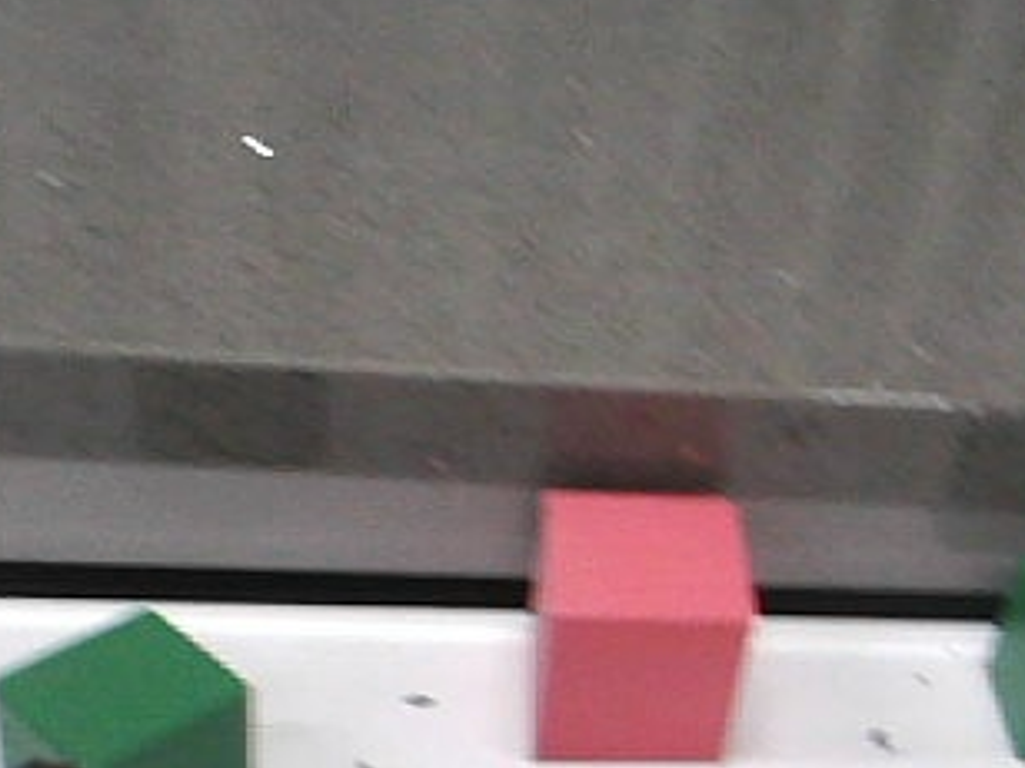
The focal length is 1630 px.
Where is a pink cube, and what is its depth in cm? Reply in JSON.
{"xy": [643, 596], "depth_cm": 46.6}
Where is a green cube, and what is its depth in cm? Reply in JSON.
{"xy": [134, 703], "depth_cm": 42.0}
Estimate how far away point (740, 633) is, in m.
0.466
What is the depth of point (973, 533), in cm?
54.1
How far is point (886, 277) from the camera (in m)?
0.577
